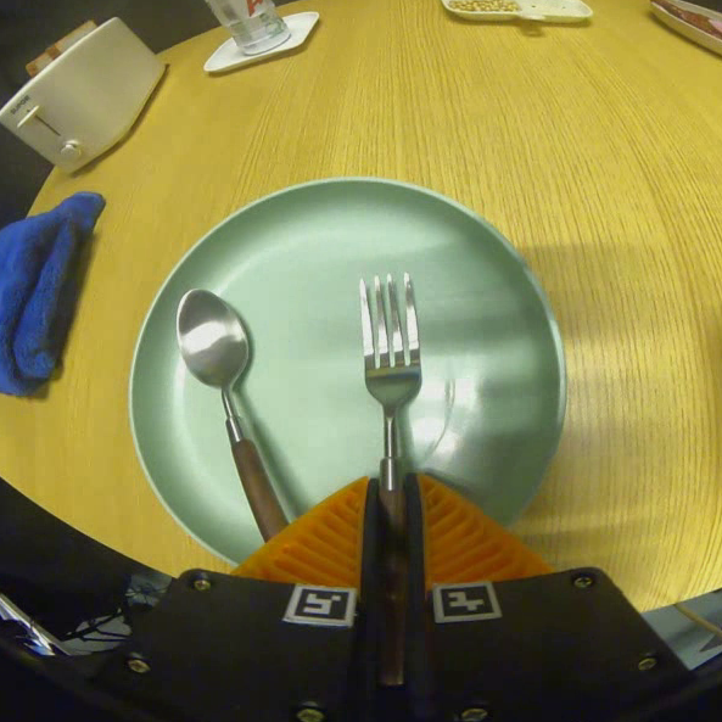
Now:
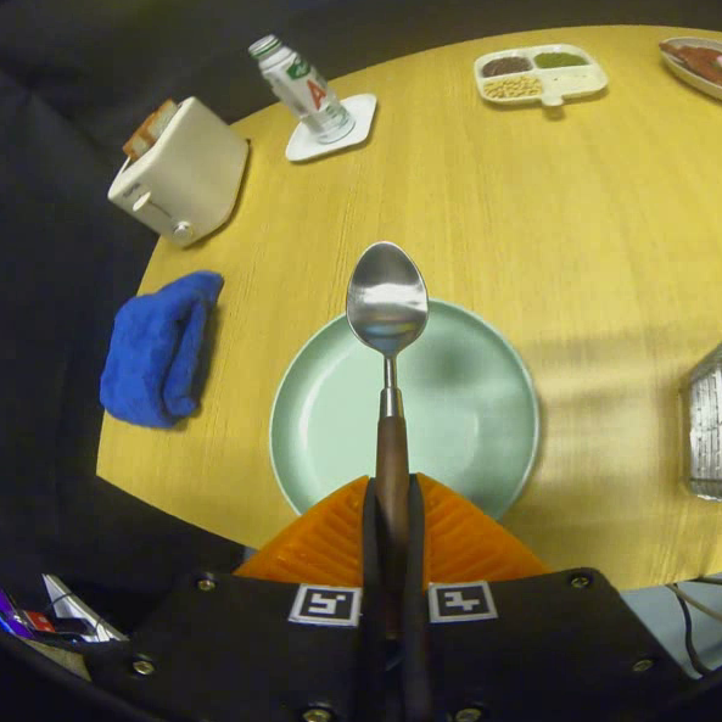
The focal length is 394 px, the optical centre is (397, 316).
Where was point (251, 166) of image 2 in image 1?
[163, 86]
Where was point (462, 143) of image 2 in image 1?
[418, 47]
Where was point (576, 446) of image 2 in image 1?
[602, 418]
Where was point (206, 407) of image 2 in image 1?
[68, 365]
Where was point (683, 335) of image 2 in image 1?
[721, 267]
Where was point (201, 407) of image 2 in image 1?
[62, 365]
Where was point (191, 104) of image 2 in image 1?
[112, 22]
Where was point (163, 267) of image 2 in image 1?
[48, 198]
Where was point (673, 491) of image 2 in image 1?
[718, 472]
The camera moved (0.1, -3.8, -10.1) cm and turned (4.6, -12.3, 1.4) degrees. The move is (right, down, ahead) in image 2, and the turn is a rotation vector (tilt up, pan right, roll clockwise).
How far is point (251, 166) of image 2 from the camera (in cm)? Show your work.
Match in image 1: (163, 86)
Lens distortion: too large to triangulate
Estimated depth ≈ 52.2 cm
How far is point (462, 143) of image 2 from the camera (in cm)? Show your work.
Match in image 1: (418, 47)
Lens distortion: too large to triangulate
Estimated depth ≈ 37.4 cm
